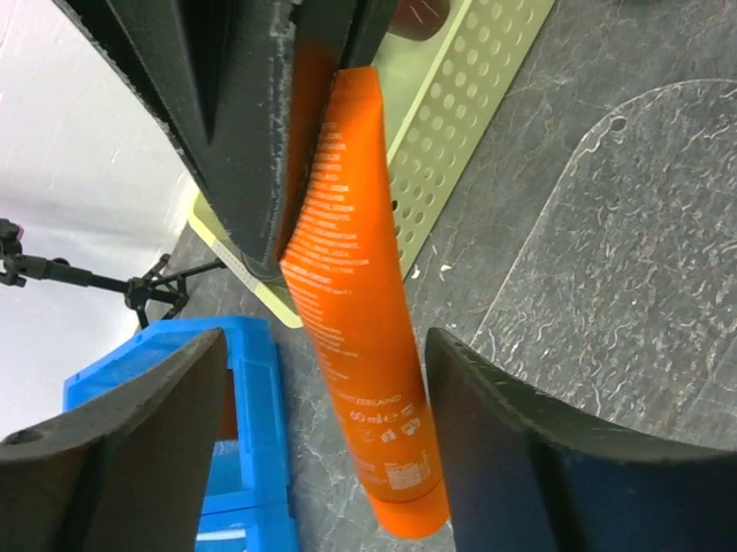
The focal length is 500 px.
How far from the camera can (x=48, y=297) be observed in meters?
0.603

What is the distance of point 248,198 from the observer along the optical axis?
4.31 inches

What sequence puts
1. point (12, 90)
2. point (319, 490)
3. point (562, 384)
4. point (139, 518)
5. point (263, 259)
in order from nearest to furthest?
1. point (139, 518)
2. point (263, 259)
3. point (562, 384)
4. point (319, 490)
5. point (12, 90)

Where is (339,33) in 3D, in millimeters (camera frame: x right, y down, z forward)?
(-5, -41, 84)

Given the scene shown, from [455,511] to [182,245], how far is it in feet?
1.888

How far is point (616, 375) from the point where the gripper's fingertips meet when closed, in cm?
19.7

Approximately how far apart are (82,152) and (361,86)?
56.3 cm

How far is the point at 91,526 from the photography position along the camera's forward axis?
6.0 cm

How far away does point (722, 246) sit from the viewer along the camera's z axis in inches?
10.18

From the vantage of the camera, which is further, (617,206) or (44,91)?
(44,91)

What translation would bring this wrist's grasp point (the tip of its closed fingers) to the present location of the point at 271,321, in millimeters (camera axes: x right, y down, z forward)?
(-82, 25, 326)

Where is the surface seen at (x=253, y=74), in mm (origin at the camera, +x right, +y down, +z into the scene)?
(-20, -34, 83)

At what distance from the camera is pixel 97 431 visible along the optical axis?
70 mm

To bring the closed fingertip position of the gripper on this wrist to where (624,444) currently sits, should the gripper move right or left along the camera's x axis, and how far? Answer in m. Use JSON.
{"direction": "right", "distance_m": 0.046}

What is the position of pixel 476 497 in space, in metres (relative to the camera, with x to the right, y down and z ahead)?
(0.021, 0.044, 0.100)

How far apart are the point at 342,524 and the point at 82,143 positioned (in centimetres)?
48.5

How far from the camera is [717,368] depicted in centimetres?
25.0

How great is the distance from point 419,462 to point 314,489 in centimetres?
28.3

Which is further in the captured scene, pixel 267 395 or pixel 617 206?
pixel 267 395

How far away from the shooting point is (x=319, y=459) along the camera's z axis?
0.401 meters

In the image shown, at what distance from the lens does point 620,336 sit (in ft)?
0.916

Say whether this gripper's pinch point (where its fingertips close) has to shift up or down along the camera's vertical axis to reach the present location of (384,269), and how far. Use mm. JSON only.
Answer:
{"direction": "up", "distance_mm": 20}

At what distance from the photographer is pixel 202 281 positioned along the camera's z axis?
57.2cm

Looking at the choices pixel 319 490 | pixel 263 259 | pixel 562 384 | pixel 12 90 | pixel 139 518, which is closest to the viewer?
pixel 139 518

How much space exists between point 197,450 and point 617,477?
8.8cm

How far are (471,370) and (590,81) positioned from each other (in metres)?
0.281

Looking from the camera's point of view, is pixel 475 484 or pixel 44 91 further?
pixel 44 91
